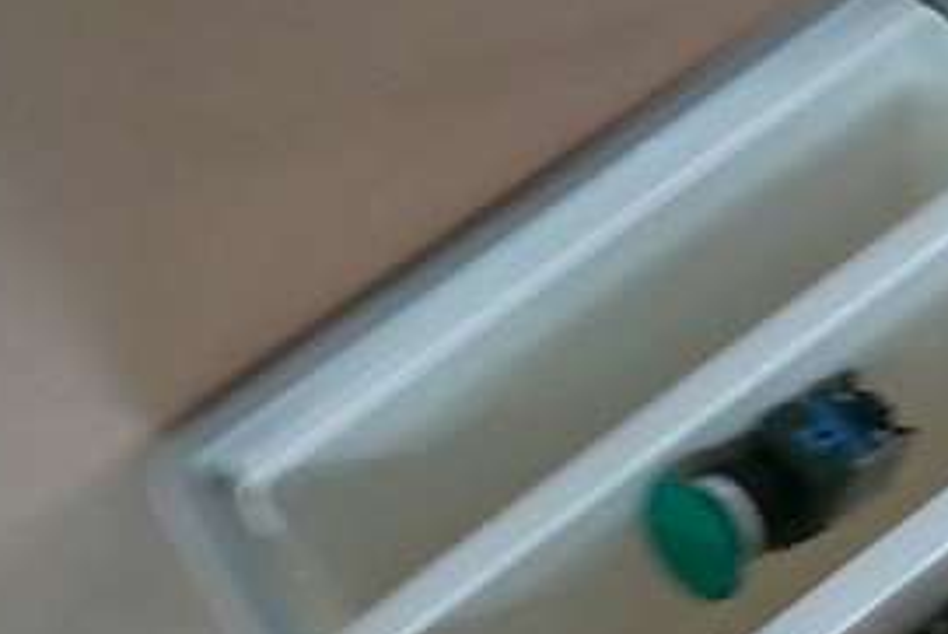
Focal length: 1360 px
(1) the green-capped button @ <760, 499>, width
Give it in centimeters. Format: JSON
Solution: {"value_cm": 3.2}
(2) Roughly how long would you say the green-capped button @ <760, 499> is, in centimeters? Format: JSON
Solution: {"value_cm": 7.1}
